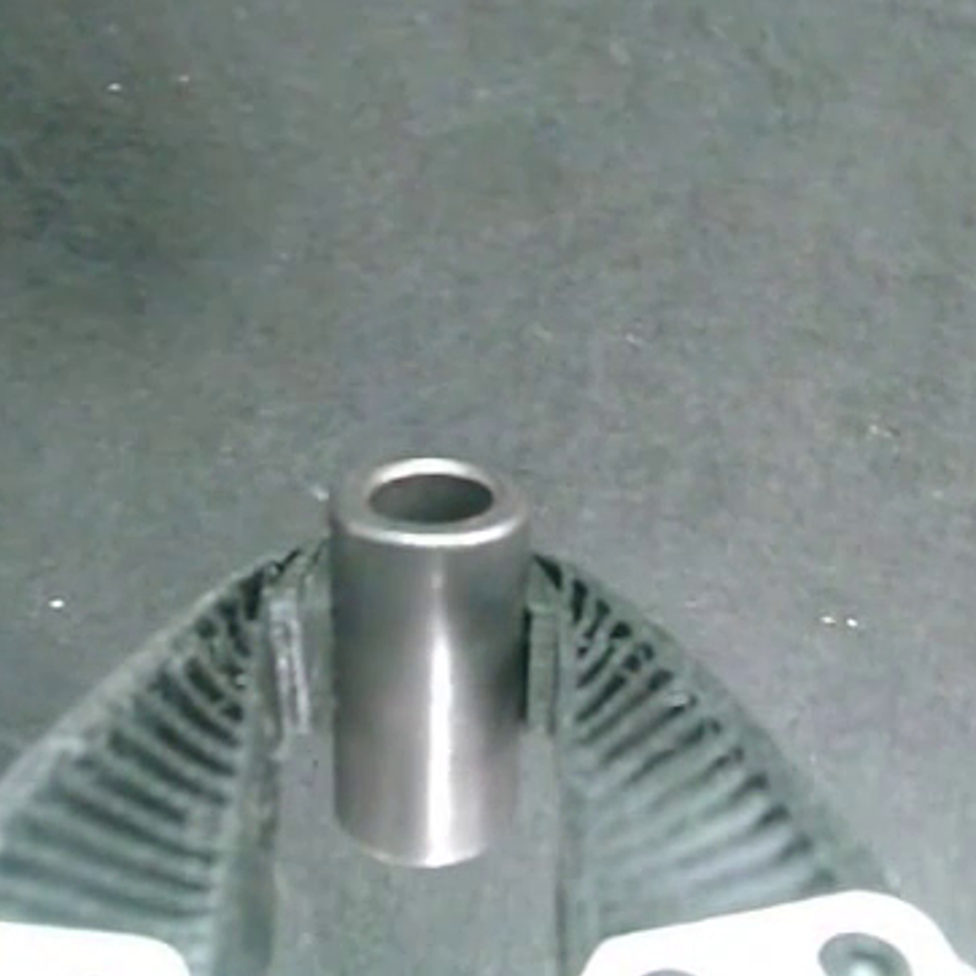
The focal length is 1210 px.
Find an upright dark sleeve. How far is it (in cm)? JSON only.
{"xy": [424, 648], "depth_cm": 11.9}
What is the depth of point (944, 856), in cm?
22.1
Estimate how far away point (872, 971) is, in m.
0.080
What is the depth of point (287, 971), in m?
0.204
